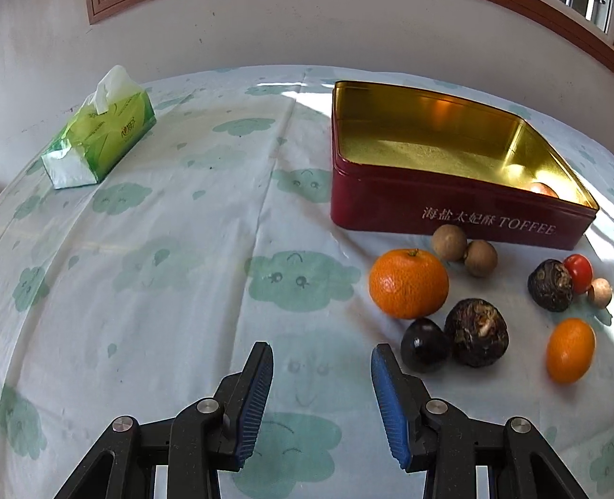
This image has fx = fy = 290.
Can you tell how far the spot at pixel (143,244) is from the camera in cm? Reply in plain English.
The camera is 19.2 centimeters from the spot at pixel (143,244).

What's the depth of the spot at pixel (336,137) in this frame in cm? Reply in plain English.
Roughly 18.3 centimeters from the viewpoint.

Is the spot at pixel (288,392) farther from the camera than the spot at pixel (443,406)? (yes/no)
yes

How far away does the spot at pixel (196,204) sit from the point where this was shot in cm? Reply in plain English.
About 21.7 centimeters from the camera.

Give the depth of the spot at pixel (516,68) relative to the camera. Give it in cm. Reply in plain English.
The camera is 46.7 centimeters from the spot at pixel (516,68).

